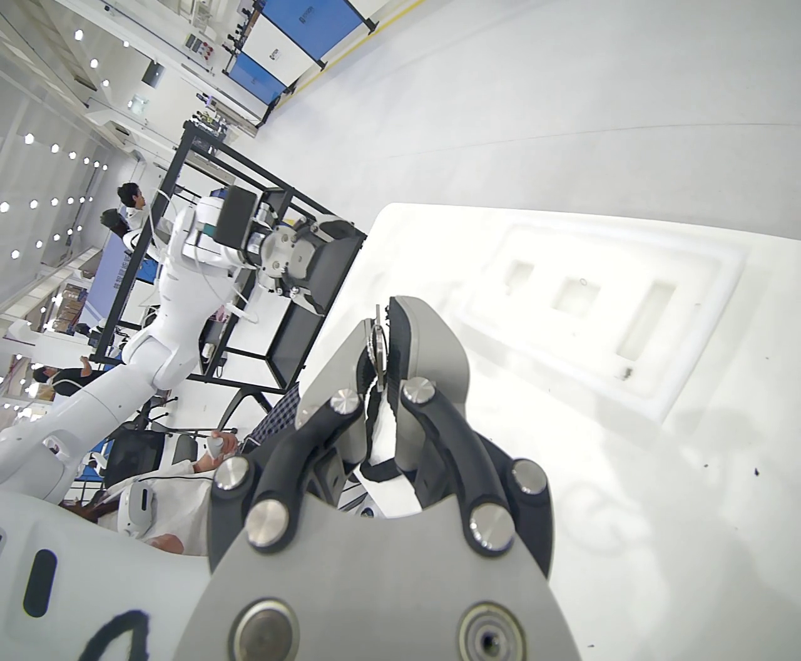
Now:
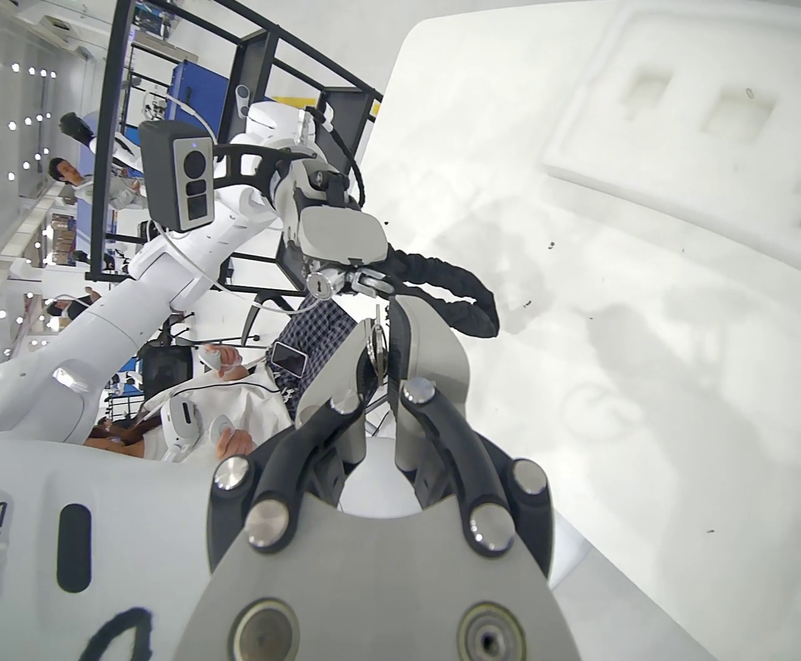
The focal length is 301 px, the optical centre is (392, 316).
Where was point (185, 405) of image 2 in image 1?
[145, 491]
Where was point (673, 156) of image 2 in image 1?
[534, 323]
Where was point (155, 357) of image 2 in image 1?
[126, 441]
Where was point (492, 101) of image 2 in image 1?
[431, 266]
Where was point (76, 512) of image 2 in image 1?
[47, 556]
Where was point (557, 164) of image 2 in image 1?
[464, 320]
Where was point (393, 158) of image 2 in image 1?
[363, 294]
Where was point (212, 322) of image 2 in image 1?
[193, 409]
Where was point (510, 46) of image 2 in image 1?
[445, 232]
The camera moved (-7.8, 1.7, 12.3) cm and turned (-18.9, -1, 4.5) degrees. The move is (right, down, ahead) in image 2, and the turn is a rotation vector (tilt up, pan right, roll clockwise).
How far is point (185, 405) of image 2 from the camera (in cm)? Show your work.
In image 1: (145, 491)
Lens distortion: too large to triangulate
Depth by eye ~ 78.6 cm
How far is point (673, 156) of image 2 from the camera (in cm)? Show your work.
In image 1: (534, 323)
Lens distortion: too large to triangulate
Depth by eye ~ 27.8 cm
